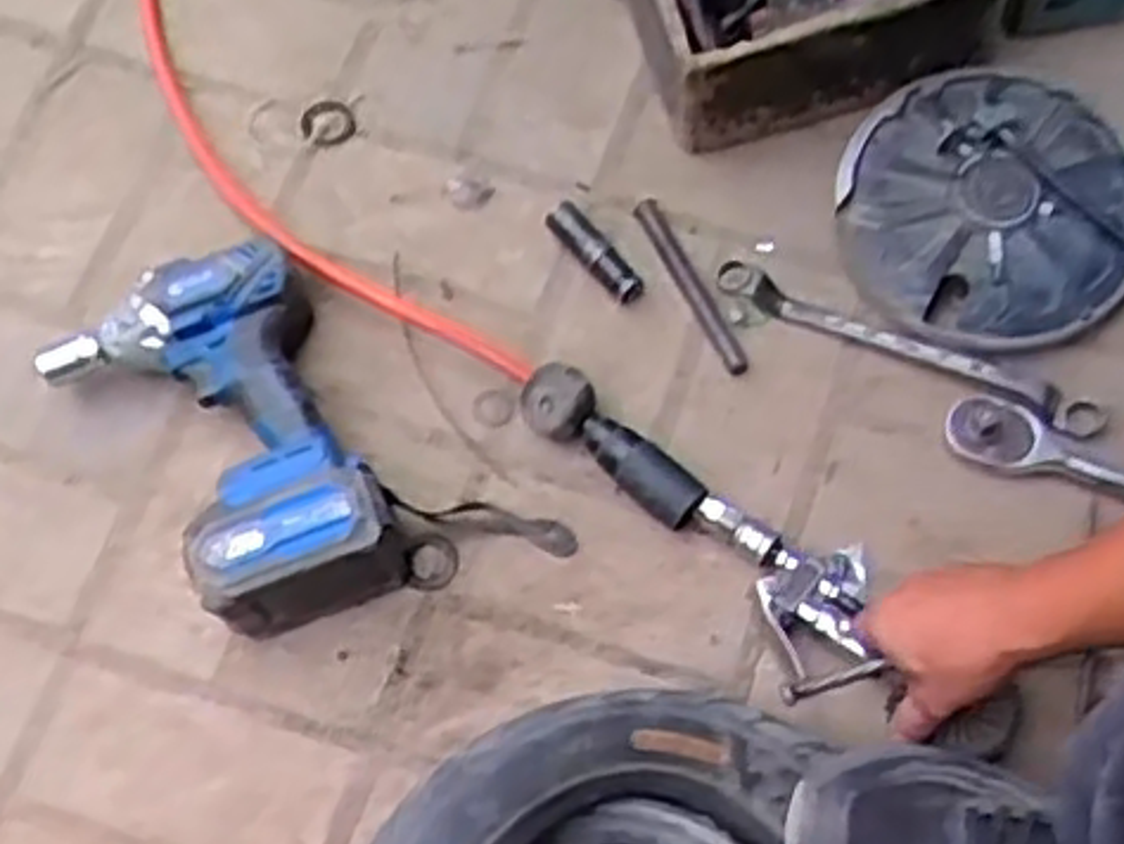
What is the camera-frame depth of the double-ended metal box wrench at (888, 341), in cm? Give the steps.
Opposite edges: (718, 273), (1106, 428)
Real size across the view: about 26.5 cm
Size in pixels = sqrt((1106 - 718)^2 + (428 - 273)^2) = 418 px
Focal length: about 1340 px
Depth = focal length * real size / size in pixels = 1340 * 26.5 / 418 = 85.0 cm
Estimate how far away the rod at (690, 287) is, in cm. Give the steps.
Opposite edges: (640, 201), (744, 373)
Real size across the view: about 13.1 cm
Size in pixels = sqrt((744 - 640)^2 + (373 - 201)^2) = 201 px
Depth = focal length * real size / size in pixels = 1340 * 13.1 / 201 = 87.3 cm
